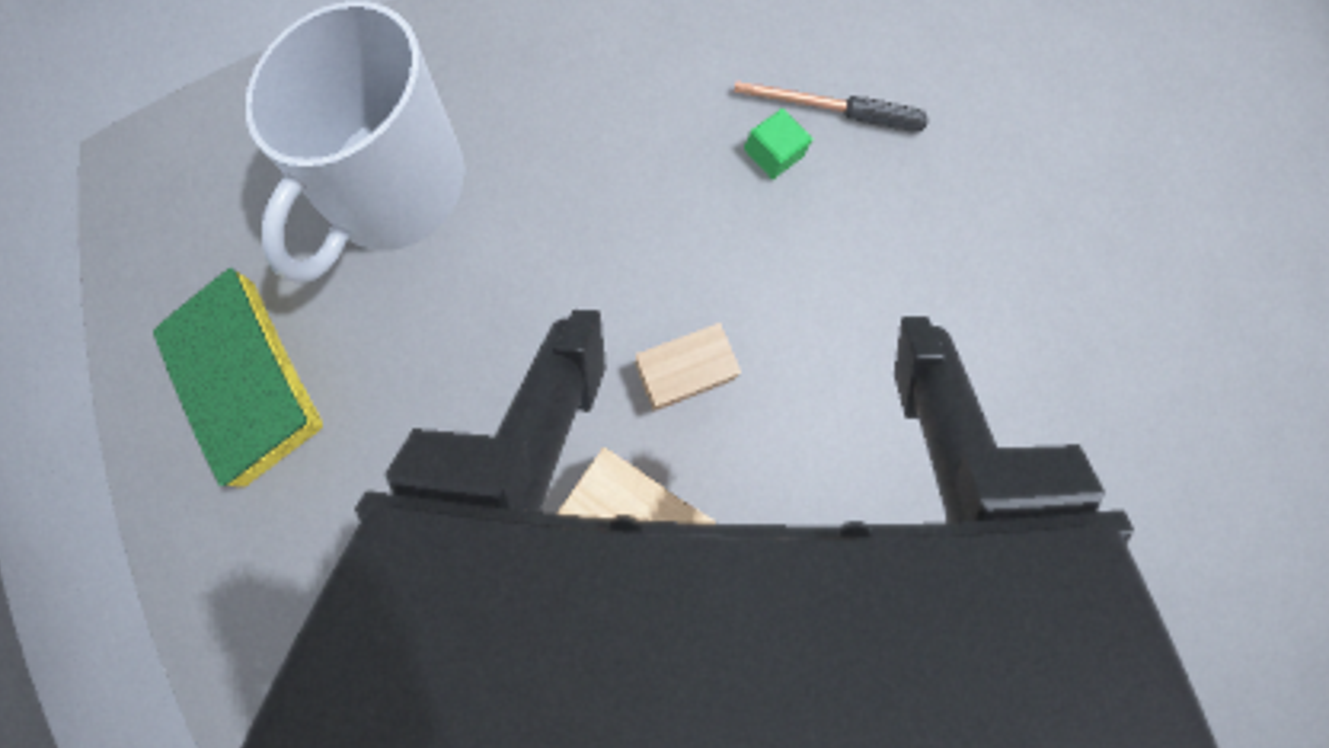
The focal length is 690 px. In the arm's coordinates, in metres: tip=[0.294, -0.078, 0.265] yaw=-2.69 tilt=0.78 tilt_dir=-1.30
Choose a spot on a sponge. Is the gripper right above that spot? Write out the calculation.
Sponge: pixel (234, 381)
Where the gripper would land, going straight down: (689, 414)
Error right in the picture ≈ -0.223 m
Error up in the picture ≈ -0.010 m, after correcting for the viewing angle (in raw pixels, the point is above the landing spot)
Picture right, in the arm's axes = (cos(yaw), sin(yaw)) = (cos(-2.69), sin(-2.69)) = (-0.900, -0.436)
Picture up, in the arm's axes = (-sin(yaw), cos(yaw)) = (0.436, -0.900)
Move = error right * picture right + error up * picture up = -0.223 * (-0.900, -0.436) + (-0.010) * (0.436, -0.900) = (0.196, 0.106) m
Target = tip + move = (0.294, -0.078) + (0.196, 0.106) = (0.490, 0.028) m
Distance to move = sqrt(0.196^2 + 0.106^2) = 0.223 m
Lined up (within 0.02 m)? 0.223 >= 0.02, so no
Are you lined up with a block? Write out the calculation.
Block: pixel (688, 366)
Where the gripper would land, going straight down: (689, 414)
Error right in the picture ≈ -0.004 m
Error up in the picture ≈ 0.020 m
Picture right, in the arm's axes = (cos(yaw), sin(yaw)) = (cos(-2.69), sin(-2.69)) = (-0.900, -0.436)
Picture up, in the arm's axes = (-sin(yaw), cos(yaw)) = (0.436, -0.900)
Move = error right * picture right + error up * picture up = -0.004 * (-0.900, -0.436) + 0.020 * (0.436, -0.900) = (0.012, -0.016) m
Target = tip + move = (0.294, -0.078) + (0.012, -0.016) = (0.306, -0.094) m
Distance to move = sqrt(0.012^2 + (-0.016)^2) = 0.02000 m
Lined up (within 0.02 m)? 0.02000 >= 0.02, so no
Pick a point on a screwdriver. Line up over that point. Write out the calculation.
Screwdriver: pixel (848, 107)
Where the gripper would land, going straight down: (689, 414)
Error right in the picture ≈ 0.078 m
Error up in the picture ≈ 0.172 m
Picture right, in the arm's axes = (cos(yaw), sin(yaw)) = (cos(-2.69), sin(-2.69)) = (-0.900, -0.436)
Picture up, in the arm's axes = (-sin(yaw), cos(yaw)) = (0.436, -0.900)
Move = error right * picture right + error up * picture up = 0.078 * (-0.900, -0.436) + 0.172 * (0.436, -0.900) = (0.005, -0.189) m
Target = tip + move = (0.294, -0.078) + (0.005, -0.189) = (0.299, -0.267) m
Distance to move = sqrt(0.005^2 + (-0.189)^2) = 0.189 m
Lined up to begin with (within 0.02 m)? 0.189 >= 0.02, so no
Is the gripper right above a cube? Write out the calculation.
Cube: pixel (777, 142)
Where the gripper would land, going straight down: (689, 414)
Error right in the picture ≈ 0.035 m
Error up in the picture ≈ 0.136 m
Picture right, in the arm's axes = (cos(yaw), sin(yaw)) = (cos(-2.69), sin(-2.69)) = (-0.900, -0.436)
Picture up, in the arm's axes = (-sin(yaw), cos(yaw)) = (0.436, -0.900)
Move = error right * picture right + error up * picture up = 0.035 * (-0.900, -0.436) + 0.136 * (0.436, -0.900) = (0.028, -0.138) m
Target = tip + move = (0.294, -0.078) + (0.028, -0.138) = (0.322, -0.216) m
Distance to move = sqrt(0.028^2 + (-0.138)^2) = 0.141 m
Lined up (within 0.02 m)? 0.141 >= 0.02, so no
